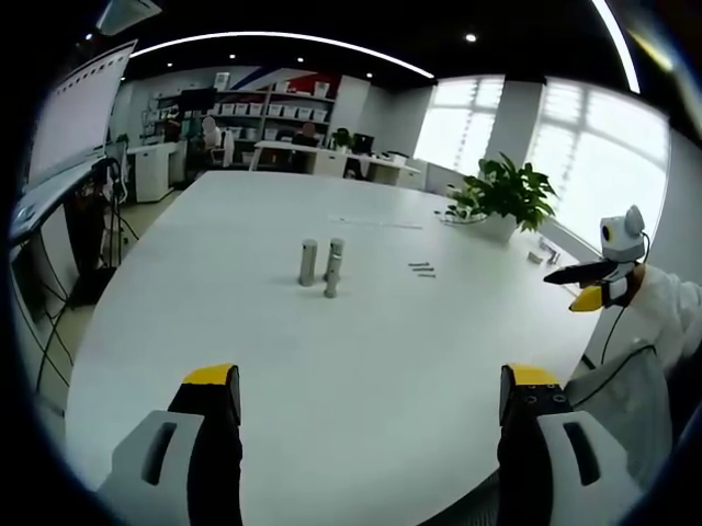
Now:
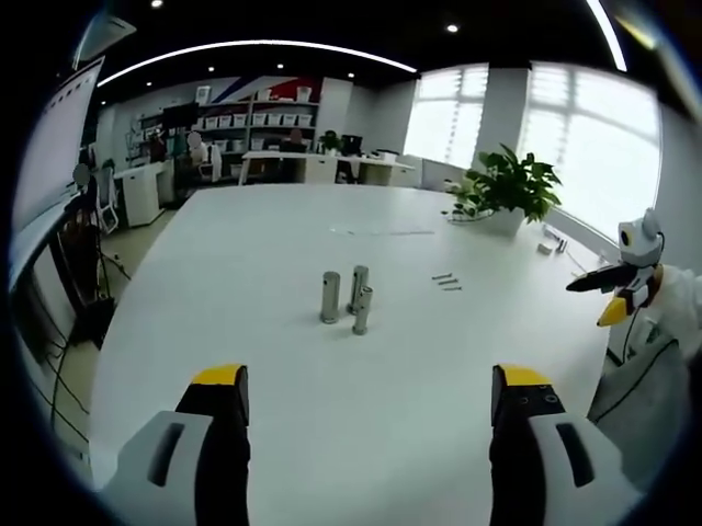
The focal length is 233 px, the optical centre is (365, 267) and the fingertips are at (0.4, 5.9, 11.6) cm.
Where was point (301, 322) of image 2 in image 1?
[280, 282]
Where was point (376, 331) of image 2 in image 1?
[345, 297]
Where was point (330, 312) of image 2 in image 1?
[307, 277]
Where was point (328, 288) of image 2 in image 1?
[306, 253]
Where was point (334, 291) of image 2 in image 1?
[311, 257]
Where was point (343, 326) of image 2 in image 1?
[316, 289]
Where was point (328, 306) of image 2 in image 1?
[305, 271]
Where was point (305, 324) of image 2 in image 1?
[283, 284]
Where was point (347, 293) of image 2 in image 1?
[324, 262]
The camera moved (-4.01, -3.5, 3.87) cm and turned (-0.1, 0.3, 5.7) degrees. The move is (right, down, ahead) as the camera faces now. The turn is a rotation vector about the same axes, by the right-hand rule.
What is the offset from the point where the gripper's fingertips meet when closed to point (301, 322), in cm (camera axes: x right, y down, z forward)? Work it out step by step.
In image 1: (280, 282)
Lens distortion: small
Without the rotation = (280, 282) rotated by (0.1, -0.3, -5.7) degrees = (281, 290)
Disparity in y = 290 − 322 = -32 px
Pixels from centre = 290 − 267 = 23 px
Depth = (focal length × move down − pixels from centre × move ahead) ÷ disparity = (233 × (-3.5) − 23 × 3.87) ÷ (-32) = (-815.5 − 89.01) ÷ (-32) = -904.51 ÷ (-32) = 28.3 cm
Right of the camera ≈ -8.3 cm
Down from the camera ≈ 7.1 cm
From the fingertips = (right, down, depth) − fingertips = (-8.3, 7.1, 28.3) − (0.4, 5.9, 11.6) = (-8.7, 1.2, 16.7) cm
If I closed now, would that point be between the fingertips? no
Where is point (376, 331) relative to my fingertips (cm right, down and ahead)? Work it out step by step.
In image 1: (345, 297)
Lens distortion: small
Without the rotation = (345, 297) rotated by (0.1, -0.3, -5.7) degrees = (347, 298)
Disparity in y = 298 − 331 = -33 px
Pixels from centre = 298 − 267 = 31 px
Depth = (focal length × move down − pixels from centre × move ahead) ÷ disparity = (233 × (-3.5) − 31 × 3.87) ÷ (-33) = (-815.5 − 119.97) ÷ (-33) = -935.47 ÷ (-33) = 28.3 cm
Right of the camera ≈ 1.3 cm
Down from the camera ≈ 8.0 cm
From the fingertips = (right, down, depth) − fingertips = (1.3, 8.0, 28.3) − (0.4, 5.9, 11.6) = (0.9, 2.1, 16.7) cm
If I closed now, would that point be between the fingertips? no
